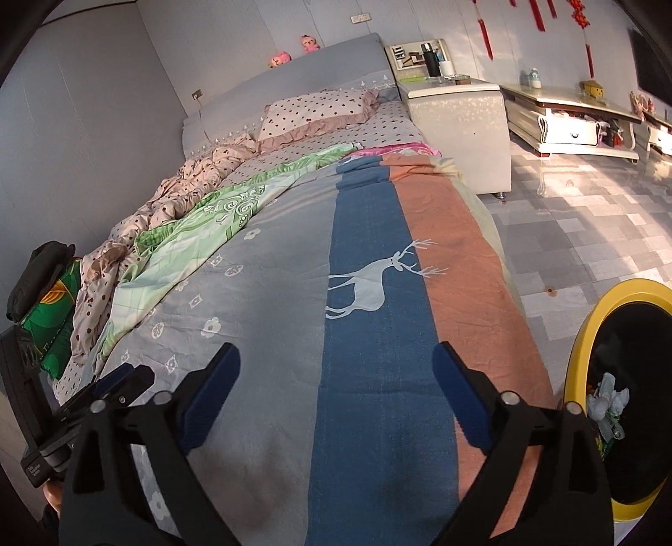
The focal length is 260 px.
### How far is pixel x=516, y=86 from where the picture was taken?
134.0 centimetres.

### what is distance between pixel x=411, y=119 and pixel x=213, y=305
107.1 centimetres.

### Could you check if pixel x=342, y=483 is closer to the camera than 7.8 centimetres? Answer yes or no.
No.

